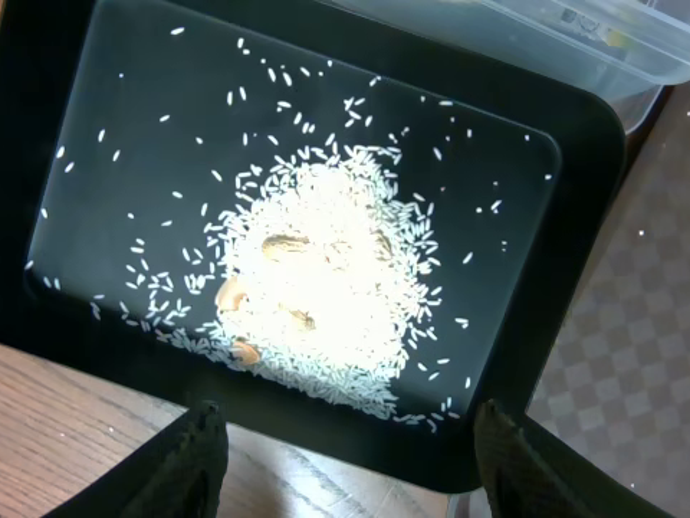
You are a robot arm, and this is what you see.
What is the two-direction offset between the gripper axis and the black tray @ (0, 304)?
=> Left 17.2 centimeters, down 4.9 centimeters.
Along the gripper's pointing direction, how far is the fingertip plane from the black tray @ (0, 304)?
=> 12.6 centimeters.
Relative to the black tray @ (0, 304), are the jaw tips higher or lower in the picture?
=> Lower.
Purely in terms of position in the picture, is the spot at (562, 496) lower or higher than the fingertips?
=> Lower.
